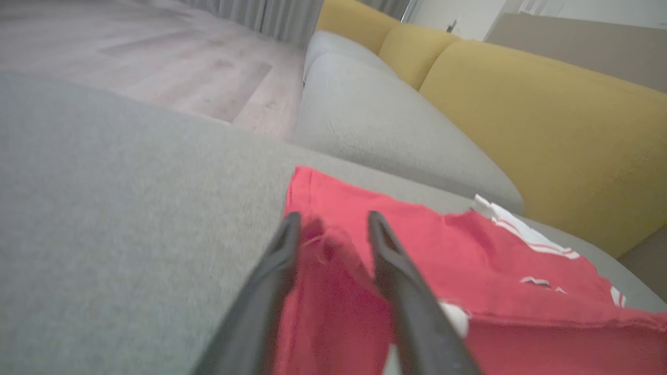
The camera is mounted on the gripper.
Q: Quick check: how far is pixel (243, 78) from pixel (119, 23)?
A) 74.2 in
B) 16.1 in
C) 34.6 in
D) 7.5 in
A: C
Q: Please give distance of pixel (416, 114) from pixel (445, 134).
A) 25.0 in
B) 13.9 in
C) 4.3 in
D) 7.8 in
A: C
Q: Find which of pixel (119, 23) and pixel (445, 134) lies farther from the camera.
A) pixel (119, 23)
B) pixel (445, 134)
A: A
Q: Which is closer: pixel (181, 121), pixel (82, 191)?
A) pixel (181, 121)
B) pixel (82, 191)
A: B
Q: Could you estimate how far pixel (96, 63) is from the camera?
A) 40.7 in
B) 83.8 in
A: A
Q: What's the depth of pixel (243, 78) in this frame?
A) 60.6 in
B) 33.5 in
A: A
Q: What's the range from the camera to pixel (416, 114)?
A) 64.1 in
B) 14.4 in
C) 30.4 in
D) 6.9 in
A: C
